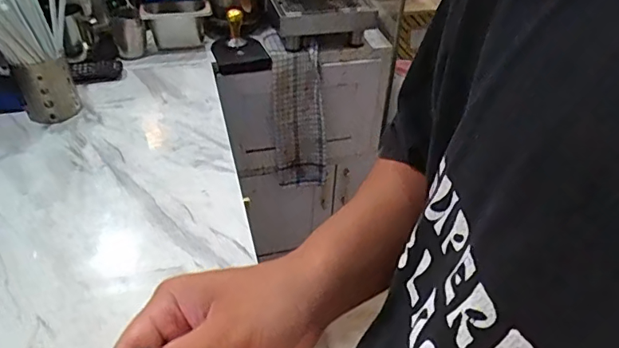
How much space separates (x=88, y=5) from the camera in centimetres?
122.6

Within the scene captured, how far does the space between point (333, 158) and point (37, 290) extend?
35.28 inches

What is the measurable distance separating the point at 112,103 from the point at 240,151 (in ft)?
1.22

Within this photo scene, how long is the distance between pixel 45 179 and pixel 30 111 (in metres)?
0.20

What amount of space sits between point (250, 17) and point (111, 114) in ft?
1.43

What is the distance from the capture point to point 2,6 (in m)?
0.86

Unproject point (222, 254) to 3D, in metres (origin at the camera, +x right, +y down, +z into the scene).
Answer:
(-0.129, 0.119, 0.754)

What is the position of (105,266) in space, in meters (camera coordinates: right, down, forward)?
(-0.291, 0.133, 0.725)

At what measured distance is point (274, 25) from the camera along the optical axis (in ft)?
4.16

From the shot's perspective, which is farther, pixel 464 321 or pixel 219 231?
pixel 219 231

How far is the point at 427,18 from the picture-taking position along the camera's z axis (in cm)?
147.9

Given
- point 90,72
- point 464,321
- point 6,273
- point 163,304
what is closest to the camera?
point 464,321

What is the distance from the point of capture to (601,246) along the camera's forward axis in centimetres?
34.2

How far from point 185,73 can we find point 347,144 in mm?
492

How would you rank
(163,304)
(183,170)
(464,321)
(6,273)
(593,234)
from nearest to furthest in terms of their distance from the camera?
(464,321) < (163,304) < (593,234) < (6,273) < (183,170)

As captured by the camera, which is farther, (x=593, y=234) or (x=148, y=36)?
(x=148, y=36)

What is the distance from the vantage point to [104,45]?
1239 millimetres

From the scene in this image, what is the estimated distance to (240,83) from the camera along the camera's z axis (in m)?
1.21

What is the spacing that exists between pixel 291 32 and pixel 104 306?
75.4 cm

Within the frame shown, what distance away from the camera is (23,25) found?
0.91 meters

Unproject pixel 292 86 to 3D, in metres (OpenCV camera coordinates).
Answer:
(-0.042, -0.216, 1.254)

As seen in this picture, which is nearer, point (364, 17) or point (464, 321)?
point (464, 321)

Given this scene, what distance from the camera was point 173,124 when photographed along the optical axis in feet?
3.26
